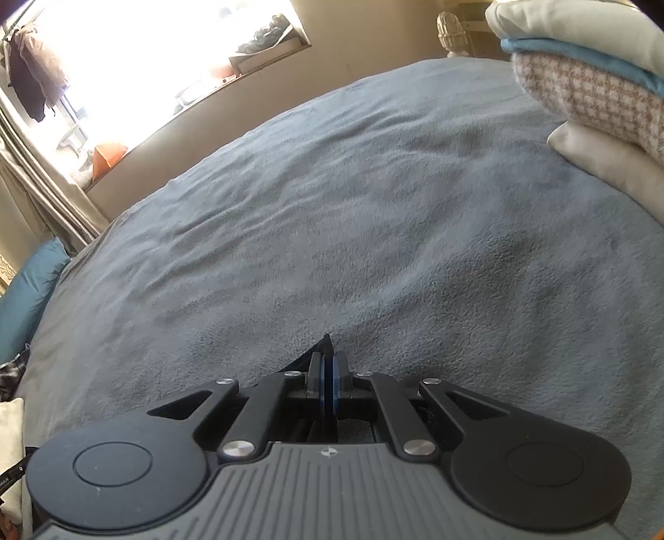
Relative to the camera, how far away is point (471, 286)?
0.18 metres

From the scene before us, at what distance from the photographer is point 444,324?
0.17 m

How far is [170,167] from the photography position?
131.6cm

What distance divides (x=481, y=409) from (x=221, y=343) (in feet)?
0.69

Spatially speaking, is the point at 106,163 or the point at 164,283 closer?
the point at 164,283

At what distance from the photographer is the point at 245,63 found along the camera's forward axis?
3.791 ft

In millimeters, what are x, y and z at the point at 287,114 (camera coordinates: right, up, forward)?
(-103, 415, 670)

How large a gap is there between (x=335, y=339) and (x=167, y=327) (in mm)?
195

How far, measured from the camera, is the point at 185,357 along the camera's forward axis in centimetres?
24.7

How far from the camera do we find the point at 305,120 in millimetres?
563

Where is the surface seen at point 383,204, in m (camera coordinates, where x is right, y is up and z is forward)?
(0.049, 0.073, 0.274)

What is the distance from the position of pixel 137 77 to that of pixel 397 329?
7.320 feet

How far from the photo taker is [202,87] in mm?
1395

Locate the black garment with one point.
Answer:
(321, 348)

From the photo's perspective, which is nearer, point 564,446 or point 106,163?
point 564,446

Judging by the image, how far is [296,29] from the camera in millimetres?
1092

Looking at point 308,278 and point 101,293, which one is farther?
point 101,293

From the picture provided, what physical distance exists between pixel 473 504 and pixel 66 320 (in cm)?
73.1

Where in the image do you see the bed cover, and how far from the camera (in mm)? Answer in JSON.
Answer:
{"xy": [332, 216], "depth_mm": 296}
